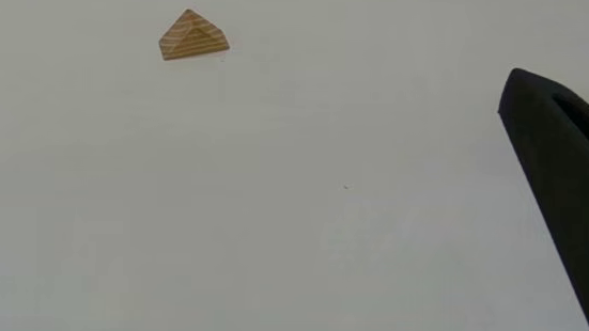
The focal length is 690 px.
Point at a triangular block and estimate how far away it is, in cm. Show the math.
Location: (195, 35)
Edges: (159, 39), (218, 27)
Size in the image = √((218 - 159)² + (39 - 27)²) = 60 px
Actual size ≈ 4.3 cm
Depth = focal length · actual size / size in the image = 690 · 4.3 / 60 = 49.5 cm
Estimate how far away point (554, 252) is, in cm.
35.4
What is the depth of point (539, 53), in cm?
48.0
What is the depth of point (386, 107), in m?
0.45
